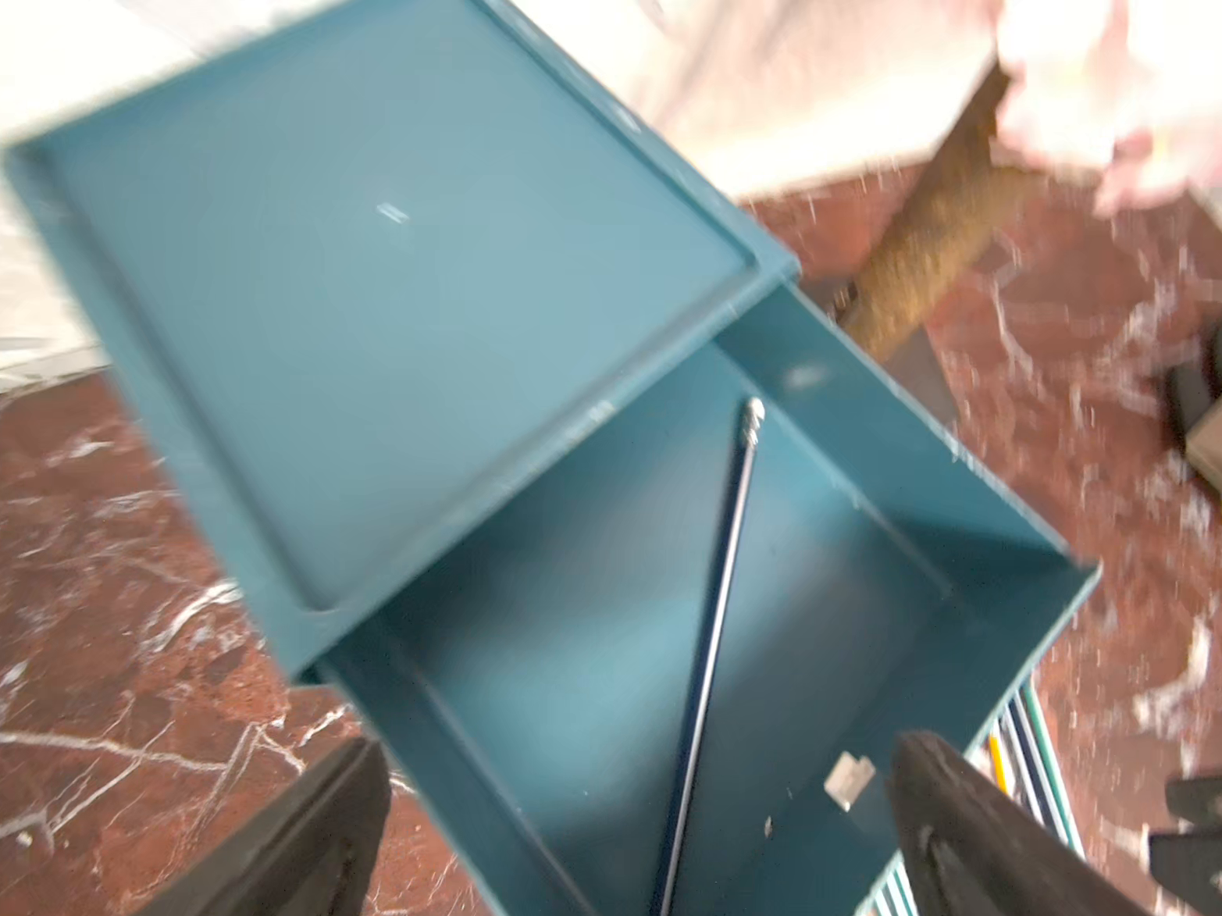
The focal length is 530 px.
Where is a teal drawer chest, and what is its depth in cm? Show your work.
Position in the image: (392, 325)
Edge pixels: (287, 676), (753, 219)
Span in the image = √((753 − 287)² + (676 − 219)²) = 653 px
Actual span ≈ 18.7 cm
Distance from the camera = focal length × actual span / span in the image = 530 × 18.7 / 653 = 15.2 cm
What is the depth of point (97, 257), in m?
0.166
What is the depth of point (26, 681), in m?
0.325
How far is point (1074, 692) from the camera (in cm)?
35.1
